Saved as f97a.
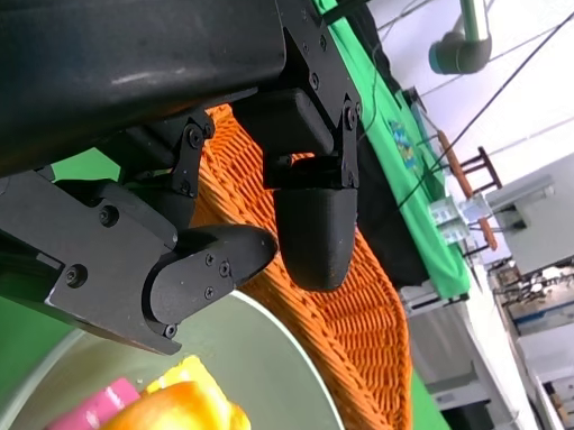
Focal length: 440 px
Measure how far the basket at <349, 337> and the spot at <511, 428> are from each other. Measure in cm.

Approximately 102.2 cm

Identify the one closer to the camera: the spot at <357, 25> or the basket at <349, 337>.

The basket at <349, 337>

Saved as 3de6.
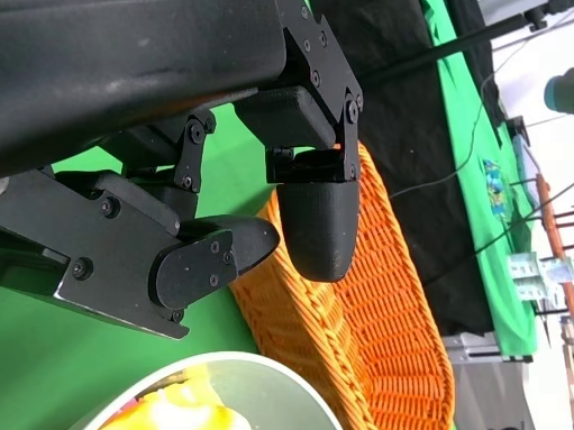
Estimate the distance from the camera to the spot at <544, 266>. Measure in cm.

Approximately 89.5 cm

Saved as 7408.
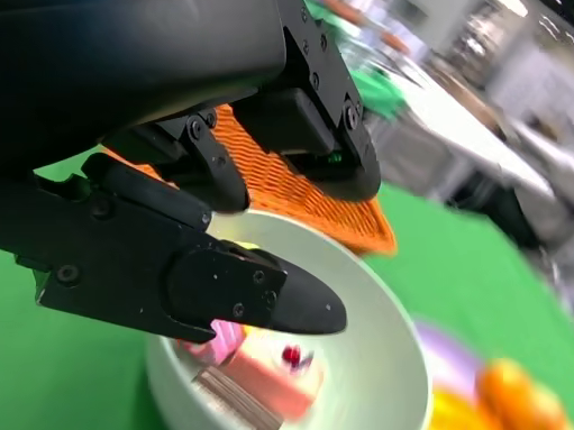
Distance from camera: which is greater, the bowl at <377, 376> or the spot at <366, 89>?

The spot at <366, 89>

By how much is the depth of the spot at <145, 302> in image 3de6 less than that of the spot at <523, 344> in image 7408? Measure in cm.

51.2 cm

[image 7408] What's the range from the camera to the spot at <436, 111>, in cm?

Approximately 133.9 cm

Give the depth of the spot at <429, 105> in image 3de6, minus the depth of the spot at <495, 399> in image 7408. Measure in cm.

42.7 cm

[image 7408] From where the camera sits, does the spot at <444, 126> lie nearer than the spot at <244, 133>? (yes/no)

No

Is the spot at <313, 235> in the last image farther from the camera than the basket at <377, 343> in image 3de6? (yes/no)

No

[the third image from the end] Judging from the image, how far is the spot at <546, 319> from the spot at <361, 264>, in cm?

Approximately 540.9 cm

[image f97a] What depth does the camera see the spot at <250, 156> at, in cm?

Approximately 42.8 cm

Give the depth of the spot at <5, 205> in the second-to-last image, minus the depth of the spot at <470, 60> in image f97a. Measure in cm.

-126.2 cm

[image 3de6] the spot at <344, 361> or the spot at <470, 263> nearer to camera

The spot at <344, 361>

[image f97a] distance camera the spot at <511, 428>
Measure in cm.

Approximately 118.9 cm

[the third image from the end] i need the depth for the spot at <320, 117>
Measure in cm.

Approximately 13.0 cm

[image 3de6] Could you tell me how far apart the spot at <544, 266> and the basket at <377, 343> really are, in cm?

Approximately 61.9 cm

